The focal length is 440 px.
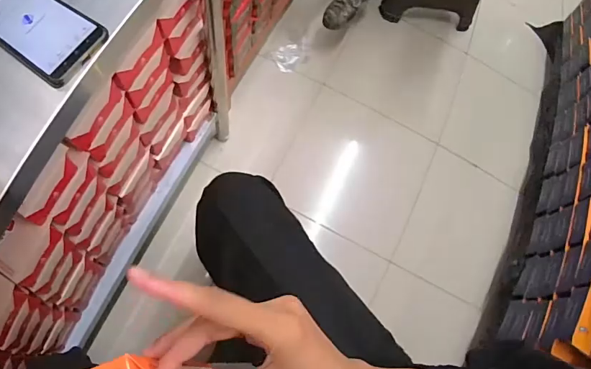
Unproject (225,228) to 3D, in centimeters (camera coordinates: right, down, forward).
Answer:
(-9.7, 6.1, 60.5)

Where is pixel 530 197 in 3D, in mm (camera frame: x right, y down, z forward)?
(725, 42, 1213)

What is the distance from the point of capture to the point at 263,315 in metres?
0.228

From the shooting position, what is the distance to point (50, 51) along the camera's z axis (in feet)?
1.210

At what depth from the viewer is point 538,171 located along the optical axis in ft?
3.985

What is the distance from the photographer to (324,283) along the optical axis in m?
0.594

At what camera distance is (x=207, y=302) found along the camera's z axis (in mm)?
219

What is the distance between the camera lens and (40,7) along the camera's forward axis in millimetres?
384

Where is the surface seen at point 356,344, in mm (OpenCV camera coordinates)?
(83, 205, 539)

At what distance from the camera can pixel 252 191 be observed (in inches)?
24.74

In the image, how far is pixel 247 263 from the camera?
0.566 metres

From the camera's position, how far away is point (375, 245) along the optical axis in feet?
4.108
